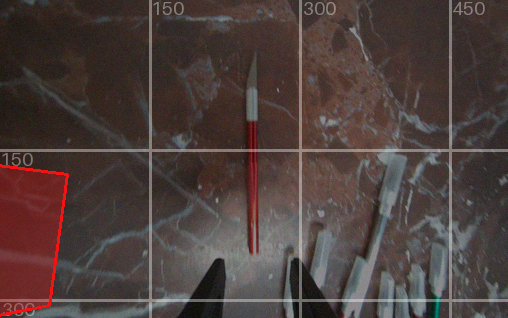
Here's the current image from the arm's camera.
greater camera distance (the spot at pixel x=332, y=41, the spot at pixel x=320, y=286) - The spot at pixel x=320, y=286
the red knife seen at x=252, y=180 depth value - 14cm
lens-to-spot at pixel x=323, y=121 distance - 15cm
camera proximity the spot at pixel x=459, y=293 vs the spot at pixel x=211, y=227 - The spot at pixel x=211, y=227
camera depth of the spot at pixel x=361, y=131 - 16cm
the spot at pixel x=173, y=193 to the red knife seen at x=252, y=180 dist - 6cm
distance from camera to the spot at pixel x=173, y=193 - 13cm
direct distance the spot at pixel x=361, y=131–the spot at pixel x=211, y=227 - 14cm
